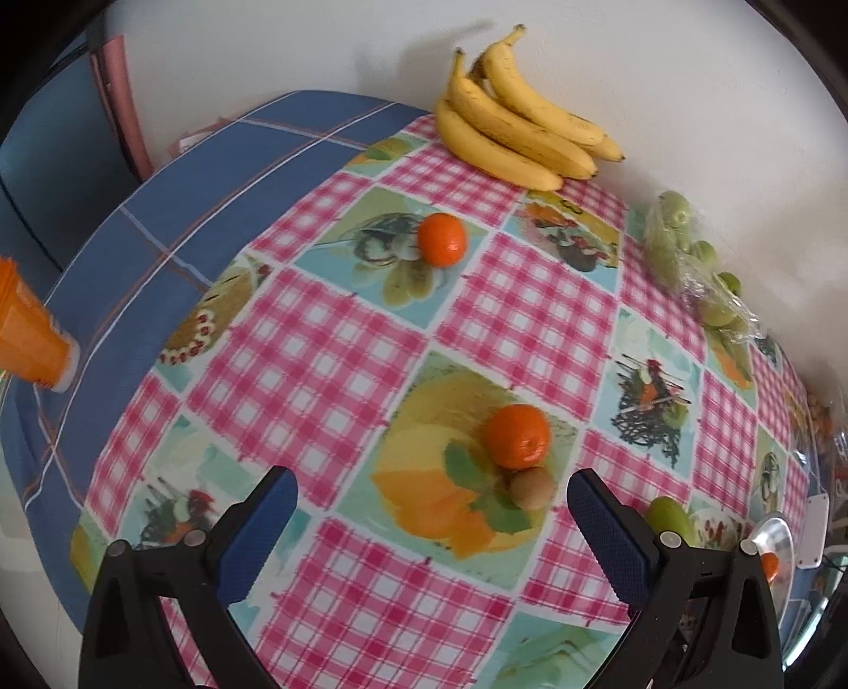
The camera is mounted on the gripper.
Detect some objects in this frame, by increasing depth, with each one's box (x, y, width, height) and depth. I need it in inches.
1. green fruit: [644, 496, 52, 50], 6.3 in
2. small brown ball: [509, 466, 47, 44], 6.4 in
3. orange fruit: [481, 404, 71, 66], 6.4 in
4. orange fruit: [417, 213, 50, 55], 8.2 in
5. green fruit: [659, 190, 35, 39], 9.6 in
6. yellow banana bunch: [436, 24, 188, 167], 9.9 in

